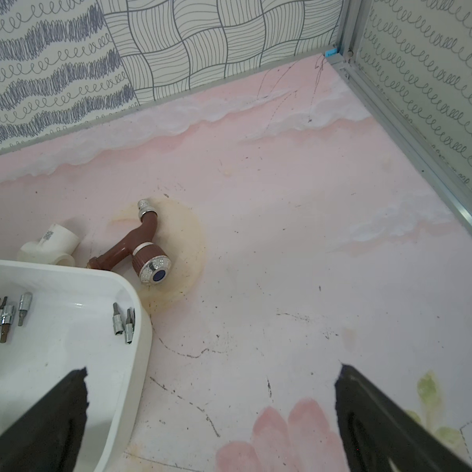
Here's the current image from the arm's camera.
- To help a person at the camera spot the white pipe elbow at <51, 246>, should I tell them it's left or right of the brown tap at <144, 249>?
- left
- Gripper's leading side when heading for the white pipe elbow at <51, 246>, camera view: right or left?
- left
